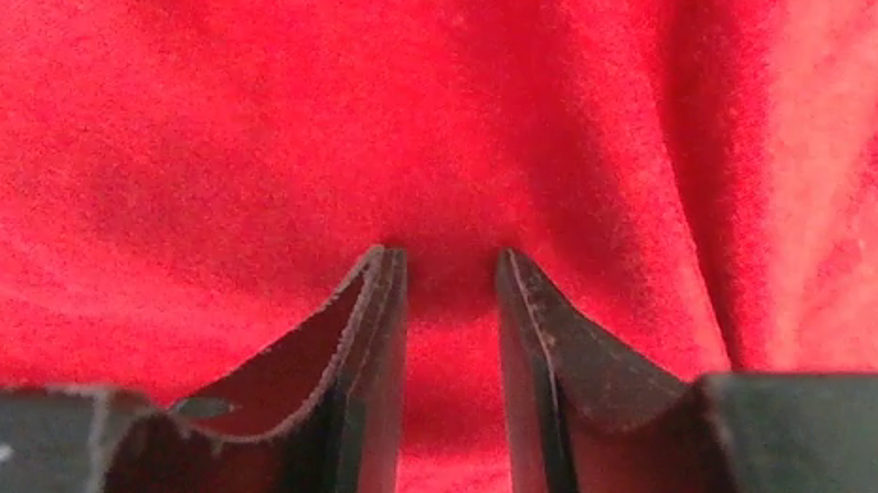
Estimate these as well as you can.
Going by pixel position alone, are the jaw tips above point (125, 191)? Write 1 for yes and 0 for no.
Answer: 0
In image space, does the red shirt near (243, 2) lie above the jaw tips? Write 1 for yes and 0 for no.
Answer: 1
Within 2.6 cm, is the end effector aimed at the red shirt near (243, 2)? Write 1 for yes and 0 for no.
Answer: 0
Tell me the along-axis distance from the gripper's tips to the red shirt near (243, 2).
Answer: about 1.9 cm
